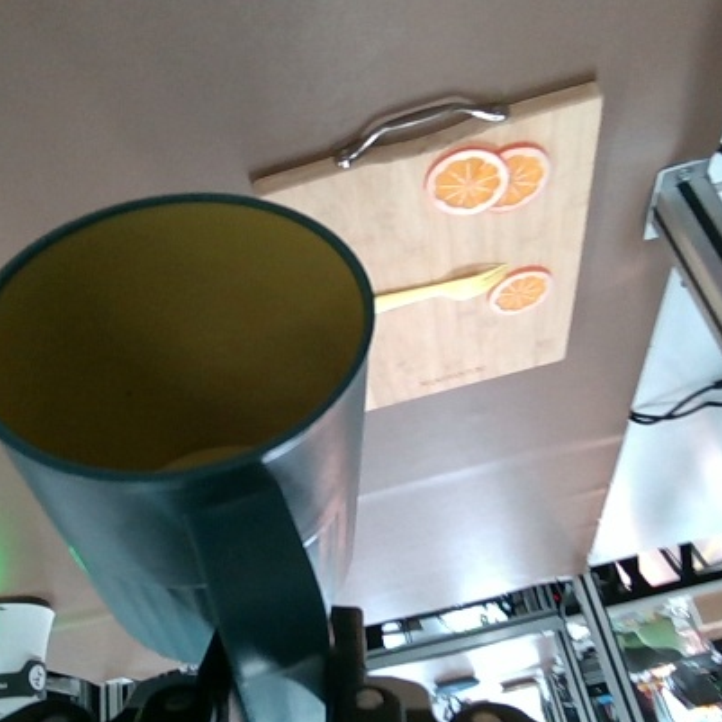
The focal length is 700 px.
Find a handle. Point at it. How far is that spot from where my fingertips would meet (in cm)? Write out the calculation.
Where the fingertips would meet: at (289, 673), depth ≈ 16.4 cm
Handle: at (261, 582), depth ≈ 11.8 cm
Forward = object depth - fingertip depth = 11.8 - 16.4 = -4.6 cm
Right of the fingertips ≈ -0.2 cm
Down from the fingertips ≈ -3.3 cm
Total distance = √(forward² + right² + down²) = √((-4.6)² + (-0.2)² + (-3.3)²) = 5.7 cm
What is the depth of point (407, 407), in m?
0.792
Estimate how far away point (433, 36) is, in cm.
41.2
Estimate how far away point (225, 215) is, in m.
0.167
